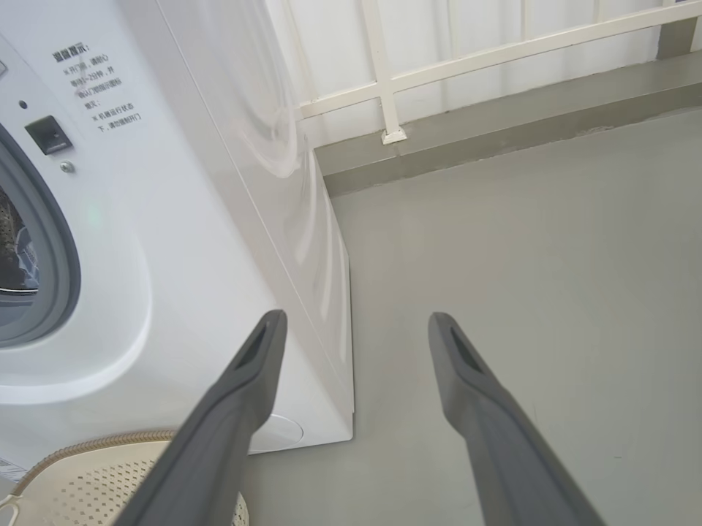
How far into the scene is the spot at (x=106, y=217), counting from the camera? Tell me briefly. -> 262 mm from the camera.
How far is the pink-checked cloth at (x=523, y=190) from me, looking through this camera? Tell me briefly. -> I don't see a pink-checked cloth.
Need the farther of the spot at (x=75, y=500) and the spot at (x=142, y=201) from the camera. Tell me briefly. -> The more distant is the spot at (x=75, y=500).
